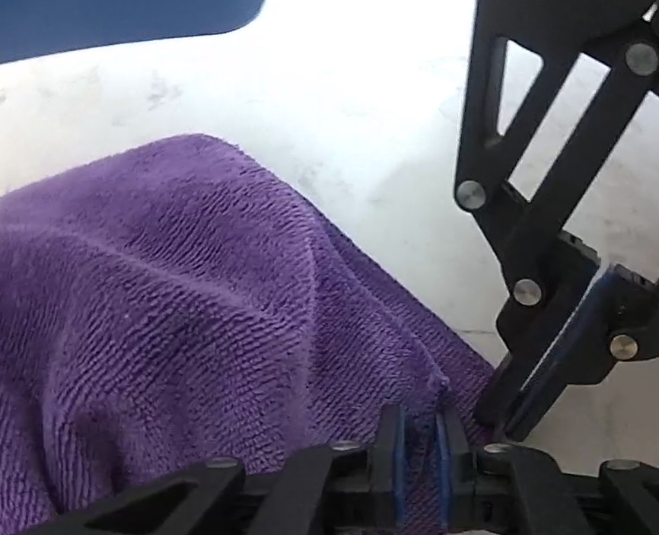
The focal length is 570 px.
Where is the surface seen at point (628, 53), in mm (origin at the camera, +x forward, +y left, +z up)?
(85, -51, 39)

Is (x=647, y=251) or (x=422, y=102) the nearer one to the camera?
(x=647, y=251)

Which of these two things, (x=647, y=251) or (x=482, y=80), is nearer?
(x=482, y=80)

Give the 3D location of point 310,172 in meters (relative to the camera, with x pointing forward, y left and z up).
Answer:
(0.224, 0.008, 0.037)

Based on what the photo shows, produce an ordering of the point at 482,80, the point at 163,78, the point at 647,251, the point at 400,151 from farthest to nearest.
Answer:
the point at 163,78, the point at 400,151, the point at 647,251, the point at 482,80

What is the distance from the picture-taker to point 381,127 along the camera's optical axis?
0.232 metres

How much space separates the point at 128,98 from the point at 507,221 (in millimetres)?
219

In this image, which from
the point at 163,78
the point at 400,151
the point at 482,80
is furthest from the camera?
the point at 163,78

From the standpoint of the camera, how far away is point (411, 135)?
228 mm

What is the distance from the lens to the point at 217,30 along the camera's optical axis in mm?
283

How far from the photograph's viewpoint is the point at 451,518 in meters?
0.099

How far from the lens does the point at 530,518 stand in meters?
0.073

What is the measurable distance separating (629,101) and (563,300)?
0.150ft

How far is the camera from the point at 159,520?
8.3 cm

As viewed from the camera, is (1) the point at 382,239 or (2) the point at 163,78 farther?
(2) the point at 163,78

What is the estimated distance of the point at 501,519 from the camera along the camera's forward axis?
0.095 metres

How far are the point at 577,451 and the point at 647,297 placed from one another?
0.230 feet

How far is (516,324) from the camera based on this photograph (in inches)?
4.87

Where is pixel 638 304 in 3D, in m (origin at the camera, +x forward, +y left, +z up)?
(0.104, -0.063, -0.007)

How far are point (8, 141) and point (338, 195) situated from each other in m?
0.194

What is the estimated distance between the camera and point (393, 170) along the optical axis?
0.219 meters

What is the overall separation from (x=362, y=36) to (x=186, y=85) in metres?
0.089
